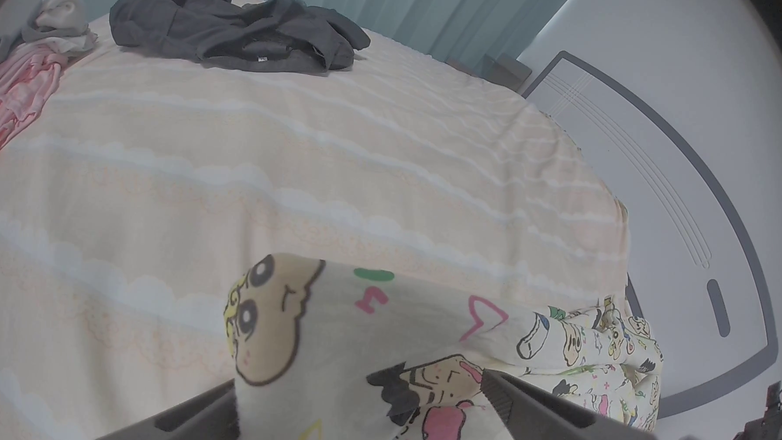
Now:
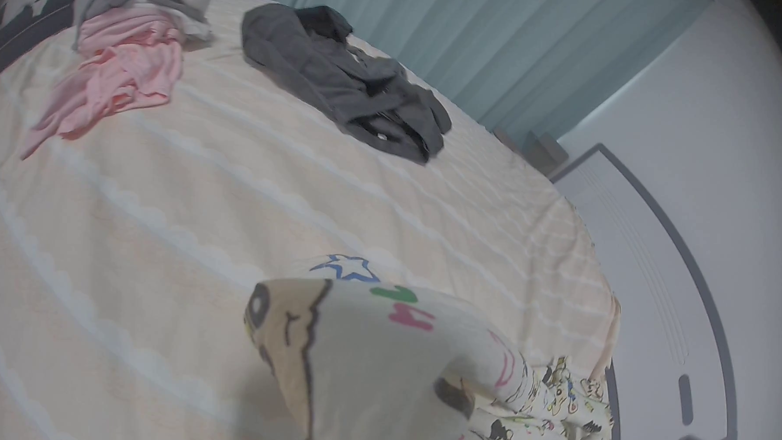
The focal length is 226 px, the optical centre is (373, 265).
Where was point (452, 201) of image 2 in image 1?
[369, 105]
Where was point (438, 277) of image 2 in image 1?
[331, 184]
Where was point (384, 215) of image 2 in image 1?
[239, 126]
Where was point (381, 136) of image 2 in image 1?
[261, 59]
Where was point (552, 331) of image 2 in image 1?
[552, 247]
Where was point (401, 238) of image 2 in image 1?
[262, 146]
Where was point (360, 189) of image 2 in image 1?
[209, 109]
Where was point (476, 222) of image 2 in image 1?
[411, 124]
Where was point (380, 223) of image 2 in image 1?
[230, 135]
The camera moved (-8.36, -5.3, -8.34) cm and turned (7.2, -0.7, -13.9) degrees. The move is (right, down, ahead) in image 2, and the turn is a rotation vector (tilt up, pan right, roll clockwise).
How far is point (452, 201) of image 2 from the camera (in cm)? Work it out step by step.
Same point in image 1: (369, 105)
Lens distortion: too large to triangulate
Depth ≈ 33.6 cm
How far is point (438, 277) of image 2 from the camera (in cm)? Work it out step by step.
Same point in image 1: (331, 184)
Lens distortion: small
Corrected for the turn = (331, 184) rotated by (-7.2, 0.7, 13.9) degrees = (352, 208)
Shift in x = 352 - 438 = -86 px
Pixels from centre = 352 - 373 = -21 px
Depth = (focal length · move right - pixels from centre · move ahead) / shift = (226 · (-8.36) - (-21) · (-8.34)) / (-86) = (-1889.36 - 175.14) / (-86) = -2064.5 / (-86) = 24.0 cm
